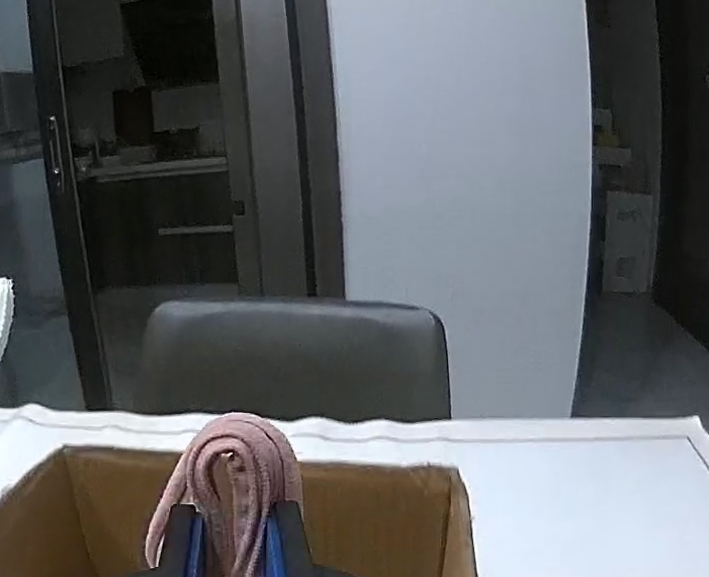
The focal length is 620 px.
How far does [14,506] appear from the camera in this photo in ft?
0.905

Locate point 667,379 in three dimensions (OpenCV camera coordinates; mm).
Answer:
(1354, 341, 2416)

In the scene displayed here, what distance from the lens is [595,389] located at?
92.32 inches

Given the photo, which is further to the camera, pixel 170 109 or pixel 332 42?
pixel 170 109

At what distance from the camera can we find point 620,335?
2873 millimetres

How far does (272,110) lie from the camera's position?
4.993 ft

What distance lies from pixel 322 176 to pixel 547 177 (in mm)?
521

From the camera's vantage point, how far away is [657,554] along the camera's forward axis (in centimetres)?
43.9

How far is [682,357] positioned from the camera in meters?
2.604

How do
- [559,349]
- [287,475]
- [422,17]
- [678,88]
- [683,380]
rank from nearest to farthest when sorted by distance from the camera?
[287,475] < [422,17] < [559,349] < [683,380] < [678,88]

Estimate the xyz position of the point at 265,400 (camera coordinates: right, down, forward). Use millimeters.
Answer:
(-101, 128, 701)

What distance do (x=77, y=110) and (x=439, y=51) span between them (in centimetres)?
299.1

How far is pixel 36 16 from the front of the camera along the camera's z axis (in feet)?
4.593

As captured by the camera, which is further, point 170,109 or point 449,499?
point 170,109

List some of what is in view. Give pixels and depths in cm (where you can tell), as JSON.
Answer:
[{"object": "pink ribbed cloth", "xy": [238, 471], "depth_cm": 11.3}, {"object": "cardboard box", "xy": [445, 552]}]

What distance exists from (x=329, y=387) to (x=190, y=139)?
321.9 cm

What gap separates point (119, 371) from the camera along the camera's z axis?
234.3 cm

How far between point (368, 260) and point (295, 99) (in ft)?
1.376
